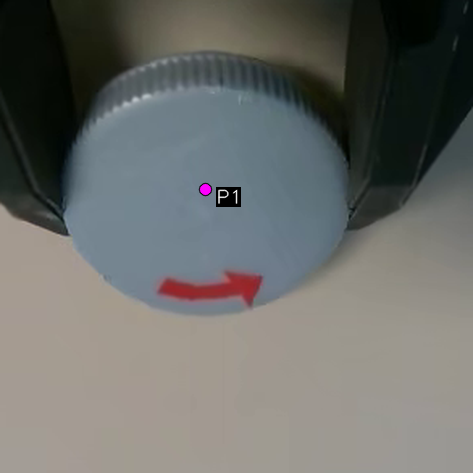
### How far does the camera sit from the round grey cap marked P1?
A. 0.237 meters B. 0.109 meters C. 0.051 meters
B

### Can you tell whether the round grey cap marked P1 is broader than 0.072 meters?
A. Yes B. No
B

